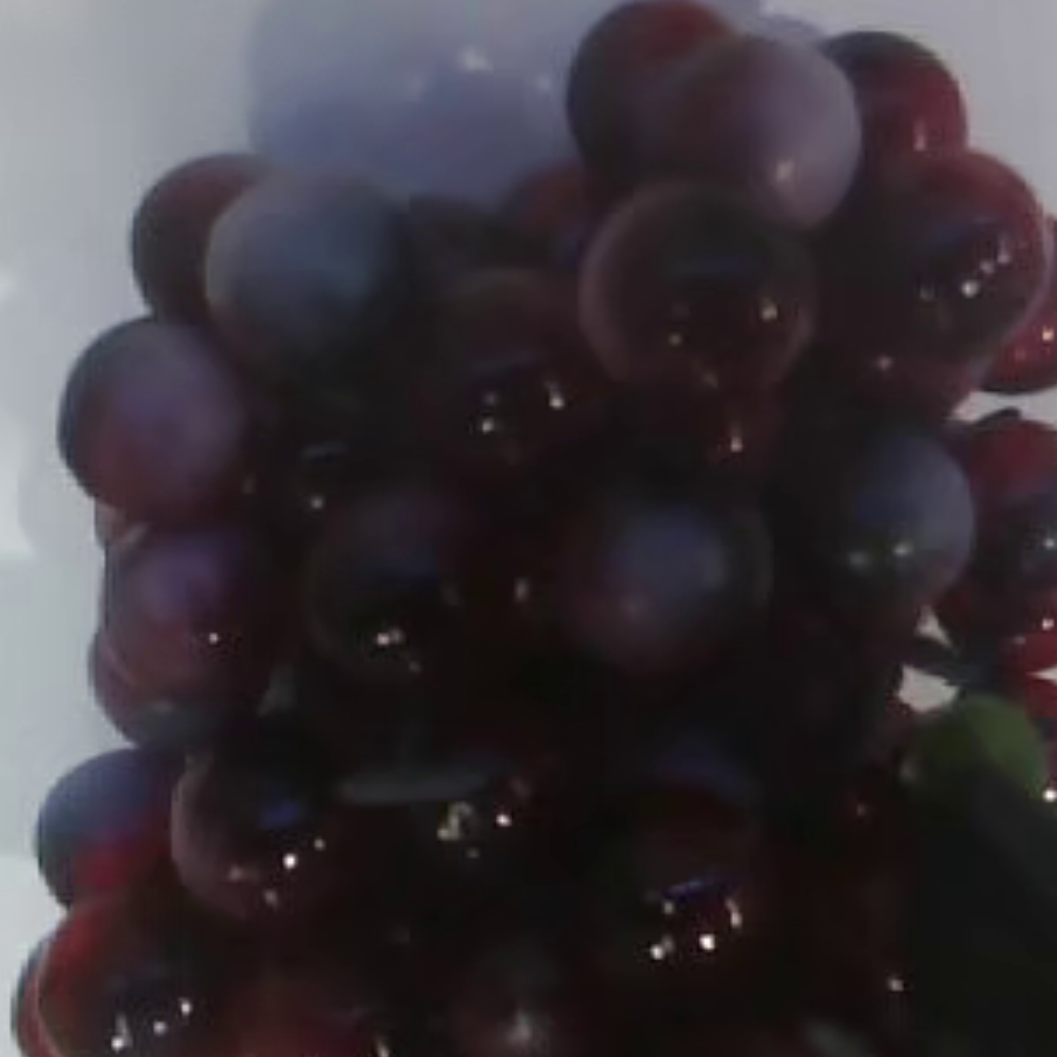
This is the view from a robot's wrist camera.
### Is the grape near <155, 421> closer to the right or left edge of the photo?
left

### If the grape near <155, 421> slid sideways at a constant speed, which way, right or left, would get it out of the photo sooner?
left

